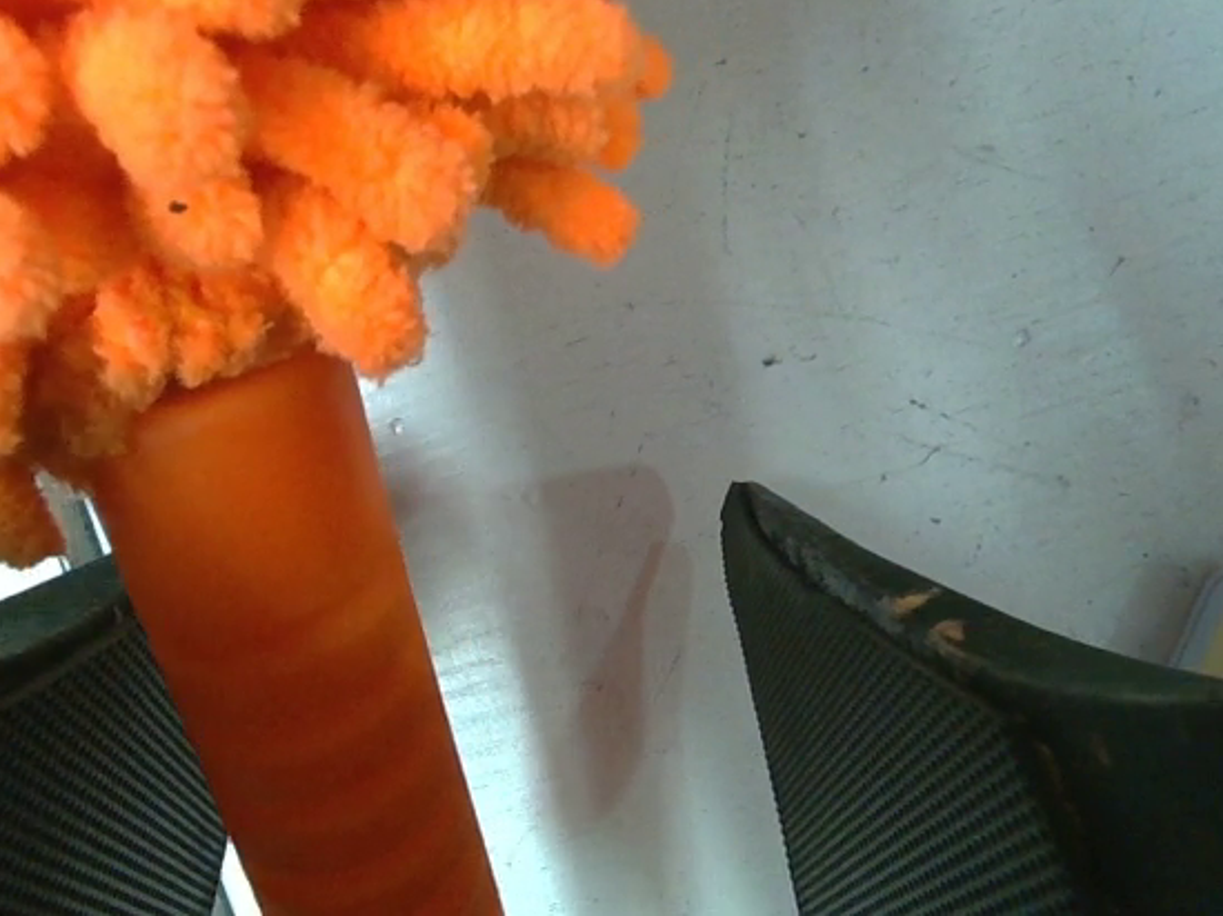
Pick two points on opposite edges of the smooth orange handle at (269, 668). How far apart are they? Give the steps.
True size ~ 2.4 cm
Edges: (173, 695), (420, 627)
Size in pixels = sqrt((420 - 173)**2 + (695 - 627)**2) = 256 px
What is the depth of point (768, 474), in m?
0.167
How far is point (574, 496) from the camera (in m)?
0.171
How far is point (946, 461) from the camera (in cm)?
16.4
